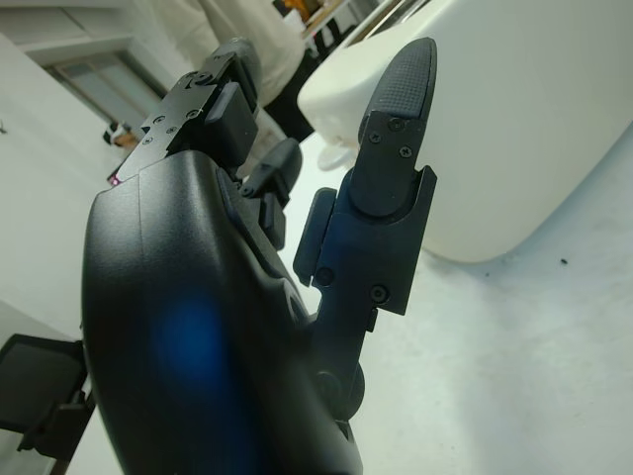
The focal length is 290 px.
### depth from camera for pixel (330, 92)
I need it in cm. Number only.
14.7

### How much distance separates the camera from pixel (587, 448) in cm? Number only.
11.3

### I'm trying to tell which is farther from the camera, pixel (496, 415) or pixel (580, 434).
pixel (496, 415)

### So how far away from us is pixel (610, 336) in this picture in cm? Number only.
13.0

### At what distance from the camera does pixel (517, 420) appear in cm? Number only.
13.4

